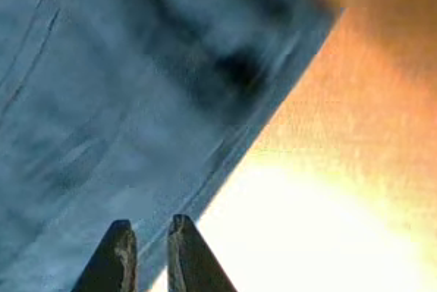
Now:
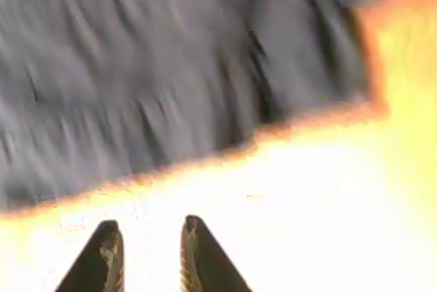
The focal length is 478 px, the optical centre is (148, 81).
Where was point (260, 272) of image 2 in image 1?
hidden
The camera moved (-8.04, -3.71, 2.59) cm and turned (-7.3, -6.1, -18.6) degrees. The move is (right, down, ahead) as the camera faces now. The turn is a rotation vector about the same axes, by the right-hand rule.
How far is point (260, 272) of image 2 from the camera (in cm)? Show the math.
Same point in image 1: hidden, so can't triangulate
Estimated depth ≈ 22.9 cm
